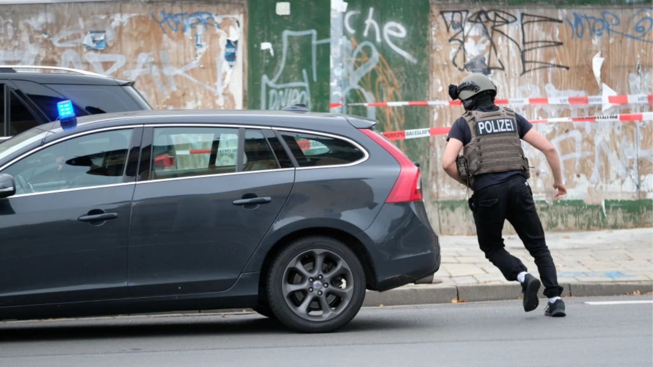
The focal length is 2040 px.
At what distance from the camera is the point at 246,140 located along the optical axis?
46.1 feet

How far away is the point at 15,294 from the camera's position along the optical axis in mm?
13211

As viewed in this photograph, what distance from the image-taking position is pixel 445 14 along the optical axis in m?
25.0

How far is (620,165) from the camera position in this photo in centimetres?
2523

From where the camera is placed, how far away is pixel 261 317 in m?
16.5

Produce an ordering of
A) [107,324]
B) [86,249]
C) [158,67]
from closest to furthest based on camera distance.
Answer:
1. [86,249]
2. [107,324]
3. [158,67]

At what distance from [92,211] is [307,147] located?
1687 mm

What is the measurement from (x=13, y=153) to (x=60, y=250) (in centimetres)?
80

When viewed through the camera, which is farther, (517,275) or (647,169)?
(647,169)

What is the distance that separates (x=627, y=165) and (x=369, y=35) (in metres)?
3.58

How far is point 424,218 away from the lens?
14312mm

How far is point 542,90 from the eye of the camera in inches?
986

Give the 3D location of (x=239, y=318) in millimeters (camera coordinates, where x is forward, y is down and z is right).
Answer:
(16594, 1096, -704)

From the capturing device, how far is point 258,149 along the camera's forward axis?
1405 centimetres

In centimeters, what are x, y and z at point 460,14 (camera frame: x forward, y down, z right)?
(2495, -206, 164)

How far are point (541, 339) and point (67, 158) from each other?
337 centimetres

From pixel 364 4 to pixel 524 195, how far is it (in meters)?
10.1

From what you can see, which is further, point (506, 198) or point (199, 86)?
point (199, 86)

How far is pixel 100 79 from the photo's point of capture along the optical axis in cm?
1773

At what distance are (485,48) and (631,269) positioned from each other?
19.1ft

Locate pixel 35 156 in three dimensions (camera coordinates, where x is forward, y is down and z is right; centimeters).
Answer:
(1359, -18, -193)

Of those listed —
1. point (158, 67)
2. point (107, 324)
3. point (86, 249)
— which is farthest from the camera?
point (158, 67)

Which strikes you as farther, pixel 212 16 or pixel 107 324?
pixel 212 16
